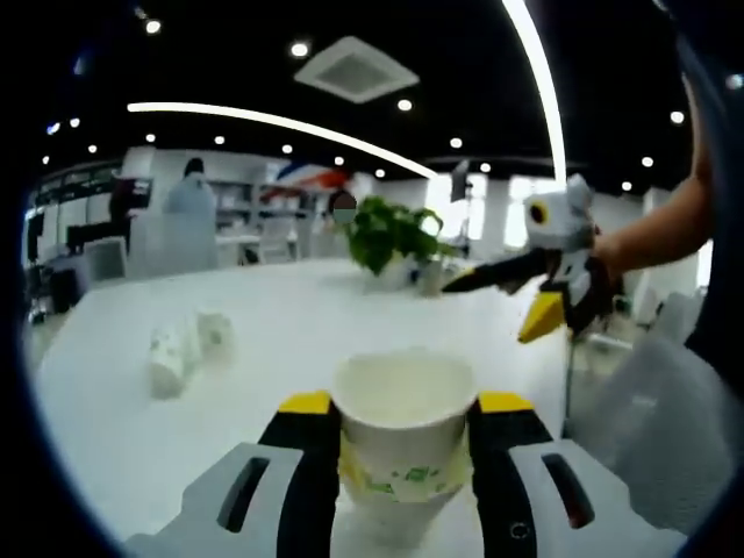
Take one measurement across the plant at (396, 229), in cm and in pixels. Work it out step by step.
True size ≈ 30.7 cm
Endpoints: (349, 243), (439, 217)
Size in the image = sqrt((439 - 349)^2 + (243 - 217)^2) = 94 px
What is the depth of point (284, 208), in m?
4.835
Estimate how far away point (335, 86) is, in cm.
190.4
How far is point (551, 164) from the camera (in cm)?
392.0
